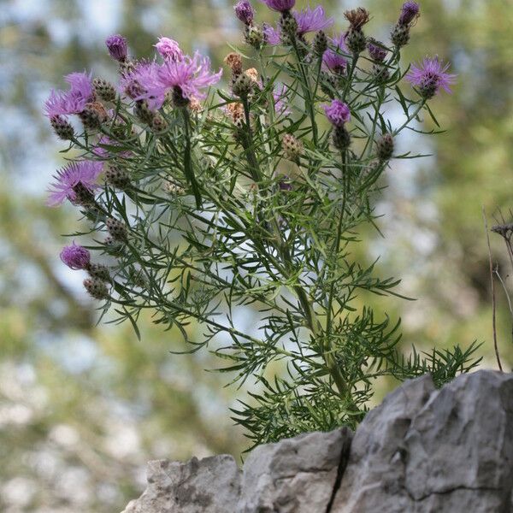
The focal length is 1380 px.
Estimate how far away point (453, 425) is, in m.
0.649
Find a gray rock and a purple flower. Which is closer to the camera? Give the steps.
Gray rock: at (190, 486), depth ≈ 76.6 cm
Purple flower: at (177, 79), depth ≈ 69.3 cm
Comparison: 69.3 < 76.6
Closer to the camera: purple flower
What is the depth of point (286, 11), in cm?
75.0
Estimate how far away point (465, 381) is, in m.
0.650
